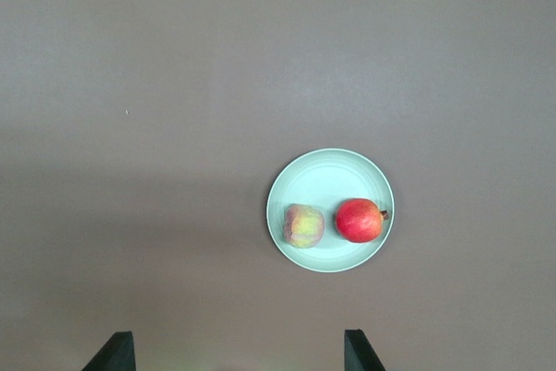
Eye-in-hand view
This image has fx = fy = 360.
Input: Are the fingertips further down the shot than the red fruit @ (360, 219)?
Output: yes
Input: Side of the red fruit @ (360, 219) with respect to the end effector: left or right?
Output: right
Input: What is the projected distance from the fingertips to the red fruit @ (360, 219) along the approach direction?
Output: 0.410 metres
